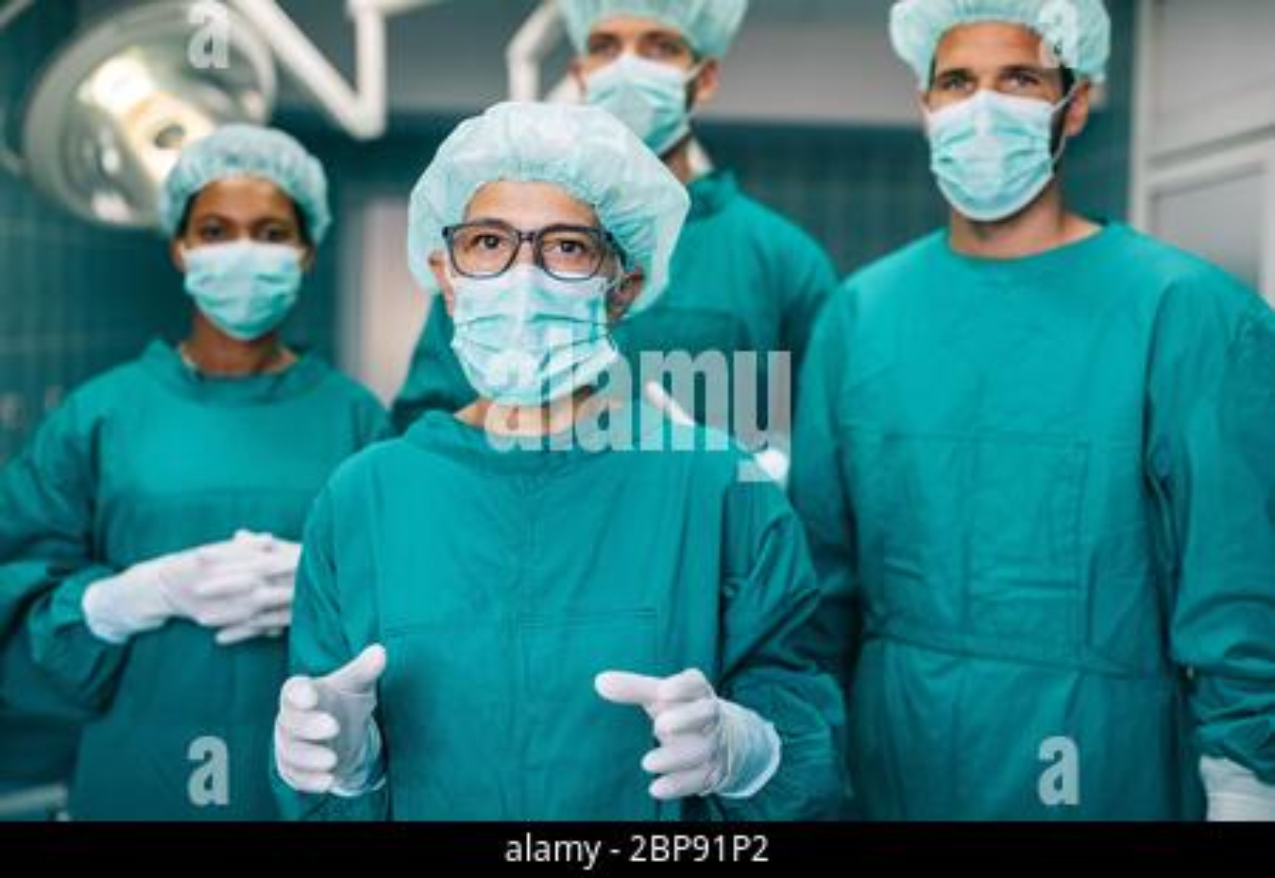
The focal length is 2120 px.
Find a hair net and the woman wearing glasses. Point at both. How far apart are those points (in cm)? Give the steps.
Hair net: pixel (565, 165), depth ≈ 166.8 cm
Woman wearing glasses: pixel (553, 542), depth ≈ 170.3 cm
Offset in the image plane ≈ 29.9 cm
Depth offset = 170.3 − 166.8 = 3.5 cm
Distance = √(offset in the image plane² + depth offset²) = √(29.9² + 3.5²) = 30.1 cm
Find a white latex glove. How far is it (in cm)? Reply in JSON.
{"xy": [185, 590], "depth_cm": 196.5}
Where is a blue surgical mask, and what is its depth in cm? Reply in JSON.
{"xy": [531, 335], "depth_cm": 168.0}
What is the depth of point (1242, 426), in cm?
184.6
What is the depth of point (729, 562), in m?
1.719
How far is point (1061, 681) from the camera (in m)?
1.918
